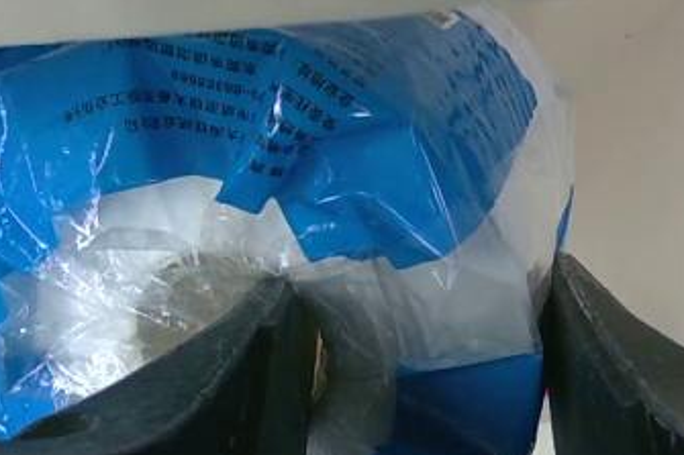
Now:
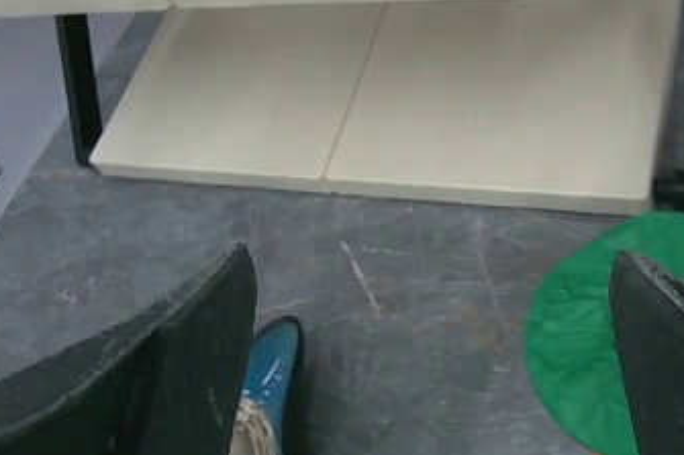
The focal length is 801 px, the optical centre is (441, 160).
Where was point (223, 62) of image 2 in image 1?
hidden
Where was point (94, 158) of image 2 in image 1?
hidden
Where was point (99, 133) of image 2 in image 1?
hidden
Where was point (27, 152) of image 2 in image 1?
hidden
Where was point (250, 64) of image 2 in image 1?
hidden
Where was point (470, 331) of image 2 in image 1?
out of view
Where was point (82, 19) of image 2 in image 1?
hidden
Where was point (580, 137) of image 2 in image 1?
out of view
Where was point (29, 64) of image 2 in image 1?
out of view
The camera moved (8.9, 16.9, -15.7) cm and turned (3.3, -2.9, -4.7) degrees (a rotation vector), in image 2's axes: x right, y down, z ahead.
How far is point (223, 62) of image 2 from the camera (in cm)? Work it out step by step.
In image 1: hidden, so can't triangulate
Estimated depth ≈ 67.5 cm
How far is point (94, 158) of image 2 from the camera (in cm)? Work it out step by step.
In image 1: hidden, so can't triangulate
Estimated depth ≈ 66.6 cm
